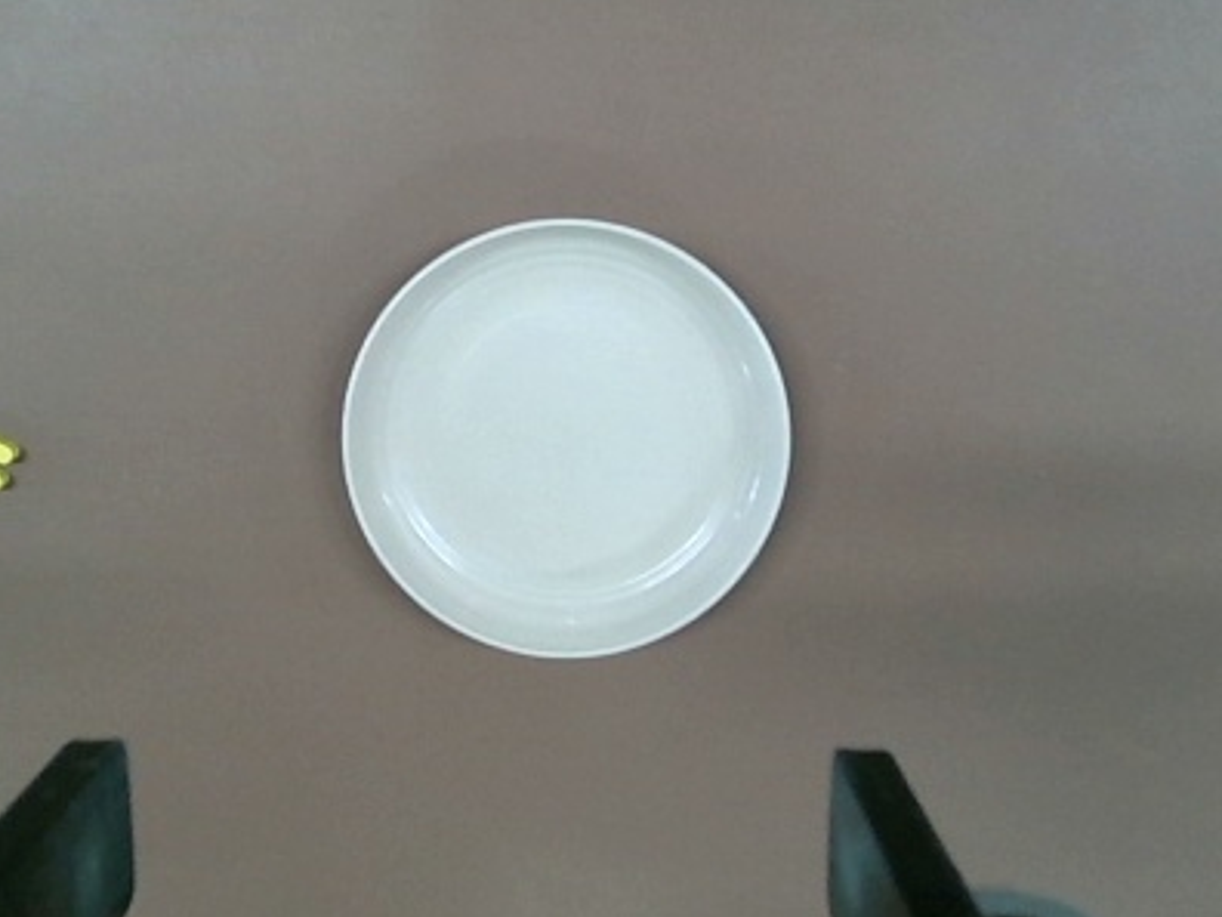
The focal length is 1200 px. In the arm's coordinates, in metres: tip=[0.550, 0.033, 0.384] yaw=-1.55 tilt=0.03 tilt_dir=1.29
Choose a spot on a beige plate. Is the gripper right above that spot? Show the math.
Beige plate: at (566, 436)
Where the gripper would land: (560, 382)
Gap right in the image ≈ 0.002 m
Gap up in the image ≈ -0.025 m
Image right, in the arm's axes = (cos(yaw), sin(yaw)) = (cos(-1.55), sin(-1.55)) = (0.021, -1.000)
Image up, in the arm's axes = (-sin(yaw), cos(yaw)) = (1.000, 0.021)
Move = gap right × image right + gap up × image up = 0.002 × (0.021, -1.000) + (-0.025) × (1.000, 0.021) = (-0.025, -0.003) m
Target = tip + move = (0.550, 0.033) + (-0.025, -0.003) = (0.525, 0.030) m
Distance to move = √((-0.025)² + (-0.003)²) = 0.025 m
Lined up (within 0.02 m)? 0.025 ≥ 0.02, so no
